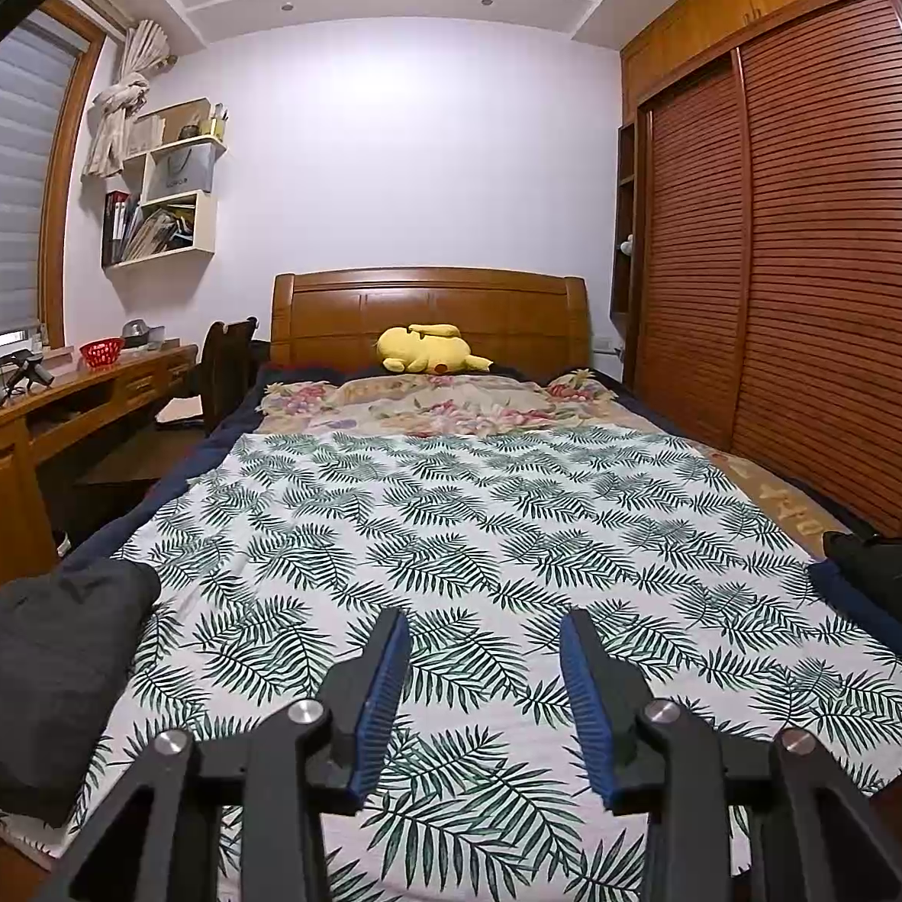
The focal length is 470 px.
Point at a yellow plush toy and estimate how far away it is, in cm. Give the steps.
Position in the image: (430, 348)
Opposite edges: (375, 350), (471, 348)
Apparent size = √((471 − 375)² + (350 − 348)²) = 96 px
Real size ≈ 39.7 cm
Distance = focal length × real size ÷ apparent size = 470 × 39.7 ÷ 96 = 194.4 cm
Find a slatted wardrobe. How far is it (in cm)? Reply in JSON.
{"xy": [810, 298], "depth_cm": 85.9}
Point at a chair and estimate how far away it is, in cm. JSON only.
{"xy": [228, 368], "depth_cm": 136.3}
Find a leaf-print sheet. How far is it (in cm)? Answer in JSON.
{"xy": [459, 543], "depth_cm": 73.2}
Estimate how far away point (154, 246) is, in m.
1.477
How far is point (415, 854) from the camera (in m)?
0.260
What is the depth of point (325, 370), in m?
1.749
